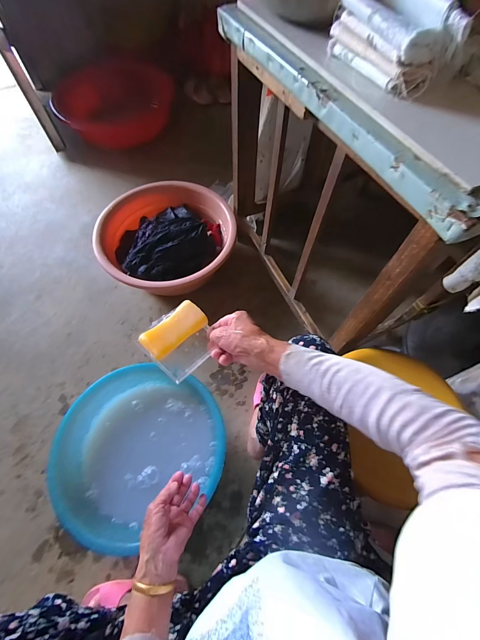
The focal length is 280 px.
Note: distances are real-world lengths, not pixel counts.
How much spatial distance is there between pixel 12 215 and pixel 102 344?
0.698 meters

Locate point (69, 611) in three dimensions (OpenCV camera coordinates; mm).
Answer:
(-232, 397, 384)

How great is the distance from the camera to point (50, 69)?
4.742 ft

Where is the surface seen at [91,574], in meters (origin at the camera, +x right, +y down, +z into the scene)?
(-0.342, 0.584, 0.649)

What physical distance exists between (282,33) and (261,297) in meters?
0.639

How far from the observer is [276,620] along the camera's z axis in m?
0.256

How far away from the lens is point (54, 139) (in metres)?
1.211

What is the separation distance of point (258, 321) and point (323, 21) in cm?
71.4

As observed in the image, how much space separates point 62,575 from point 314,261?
1.102 meters

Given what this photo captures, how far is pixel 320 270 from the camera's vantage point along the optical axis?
3.298 ft

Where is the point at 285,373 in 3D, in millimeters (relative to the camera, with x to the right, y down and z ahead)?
(56, 65, 345)

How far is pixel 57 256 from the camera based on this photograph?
101.4 cm

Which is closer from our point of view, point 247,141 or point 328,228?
point 247,141

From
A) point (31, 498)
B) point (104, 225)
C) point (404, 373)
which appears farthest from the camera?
point (104, 225)

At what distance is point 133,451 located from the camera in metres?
0.708

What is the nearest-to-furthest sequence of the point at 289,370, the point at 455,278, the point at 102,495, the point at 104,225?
the point at 289,370 < the point at 455,278 < the point at 102,495 < the point at 104,225

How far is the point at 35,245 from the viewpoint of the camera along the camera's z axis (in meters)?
1.022

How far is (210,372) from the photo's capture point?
86.4 centimetres

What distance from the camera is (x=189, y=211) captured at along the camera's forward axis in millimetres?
1022

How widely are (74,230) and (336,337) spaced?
108.7cm

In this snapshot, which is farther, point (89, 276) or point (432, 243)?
point (89, 276)

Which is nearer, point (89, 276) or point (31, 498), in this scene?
point (31, 498)

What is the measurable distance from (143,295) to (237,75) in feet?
2.252
